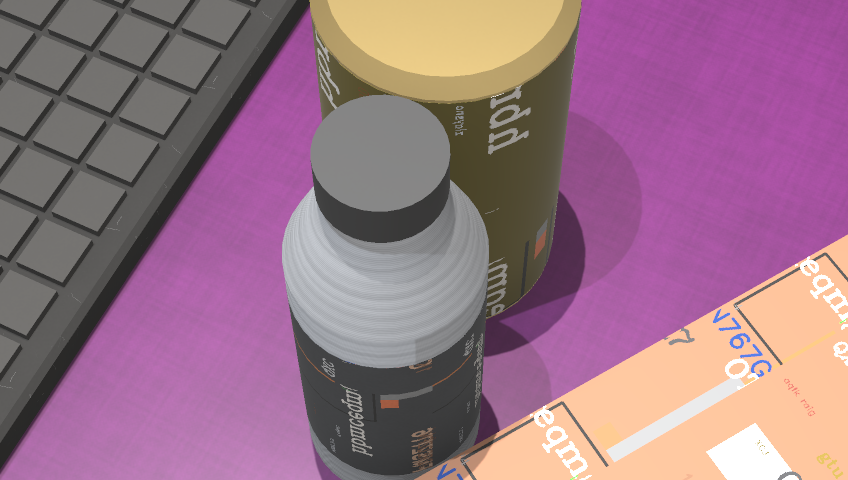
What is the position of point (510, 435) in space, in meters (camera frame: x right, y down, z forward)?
(0.023, 0.053, 0.440)

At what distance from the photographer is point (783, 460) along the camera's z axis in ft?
1.431

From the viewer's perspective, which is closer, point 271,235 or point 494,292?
point 494,292

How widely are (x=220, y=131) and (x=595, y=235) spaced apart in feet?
0.399

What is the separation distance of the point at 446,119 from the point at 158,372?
139mm

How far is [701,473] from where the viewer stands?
0.435 metres

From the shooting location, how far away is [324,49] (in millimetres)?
388

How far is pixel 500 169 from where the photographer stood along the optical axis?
407 millimetres

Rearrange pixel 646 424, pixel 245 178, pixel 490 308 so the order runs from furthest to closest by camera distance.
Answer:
pixel 245 178 > pixel 490 308 > pixel 646 424

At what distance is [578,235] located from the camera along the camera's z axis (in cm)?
49.5

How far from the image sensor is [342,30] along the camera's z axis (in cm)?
38.2

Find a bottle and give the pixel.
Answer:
(387,293)

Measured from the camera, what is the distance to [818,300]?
1.512 feet

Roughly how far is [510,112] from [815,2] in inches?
7.65

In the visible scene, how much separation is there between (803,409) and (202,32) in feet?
0.716

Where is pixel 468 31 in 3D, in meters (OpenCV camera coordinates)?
(0.010, -0.049, 0.381)

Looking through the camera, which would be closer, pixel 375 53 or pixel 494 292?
pixel 375 53

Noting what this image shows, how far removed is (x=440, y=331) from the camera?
37.4cm
